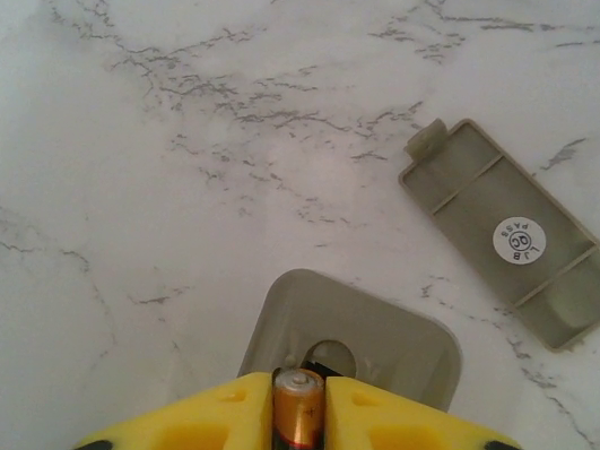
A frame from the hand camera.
- foreground pick, the spot at (x=6, y=330) vs the spot at (x=167, y=271): the spot at (x=167, y=271)
- the spot at (x=171, y=58) or the spot at (x=591, y=309) nearer camera: the spot at (x=591, y=309)
- sensor-to-spot at (x=48, y=285) distance: 6.7 inches
- depth reading for the spot at (x=461, y=233): 4.3 inches
- camera depth of the spot at (x=109, y=314): 6.1 inches
